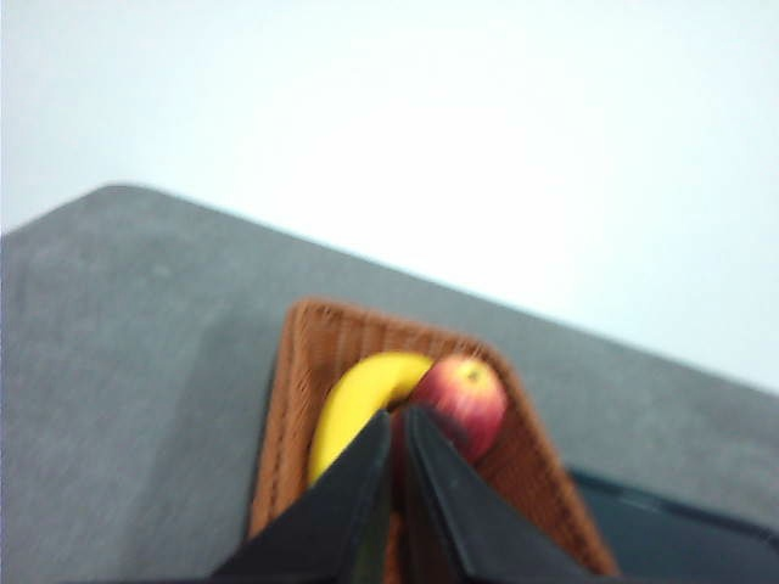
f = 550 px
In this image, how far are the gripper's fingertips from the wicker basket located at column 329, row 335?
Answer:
I'd put it at 0.368m.
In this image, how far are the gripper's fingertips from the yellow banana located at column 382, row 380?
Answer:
I'd put it at 0.309m.
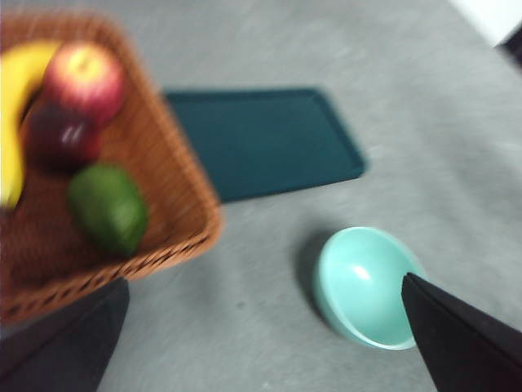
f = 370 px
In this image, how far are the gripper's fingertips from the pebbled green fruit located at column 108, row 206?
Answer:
I'd put it at 0.213m.
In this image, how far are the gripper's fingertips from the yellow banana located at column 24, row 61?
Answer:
I'd put it at 0.374m.
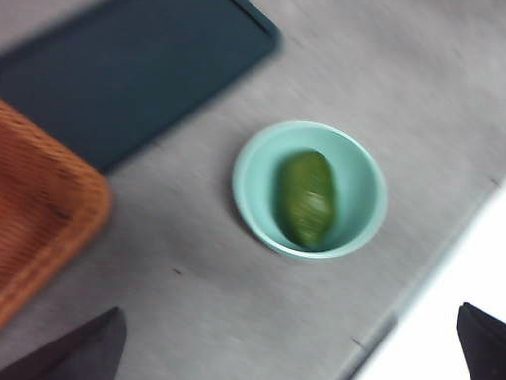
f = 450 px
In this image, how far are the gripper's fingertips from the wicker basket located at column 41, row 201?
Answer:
I'd put it at 0.336m.
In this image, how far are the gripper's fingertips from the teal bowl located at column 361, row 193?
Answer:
I'd put it at 0.274m.
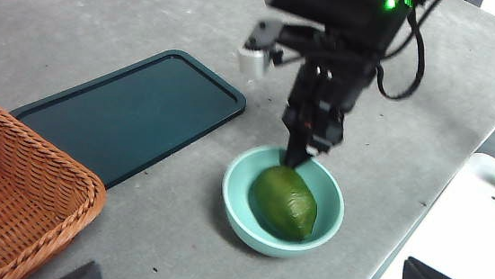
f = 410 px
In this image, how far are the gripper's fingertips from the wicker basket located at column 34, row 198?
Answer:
I'd put it at 0.371m.
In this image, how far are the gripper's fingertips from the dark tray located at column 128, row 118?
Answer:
I'd put it at 0.436m.
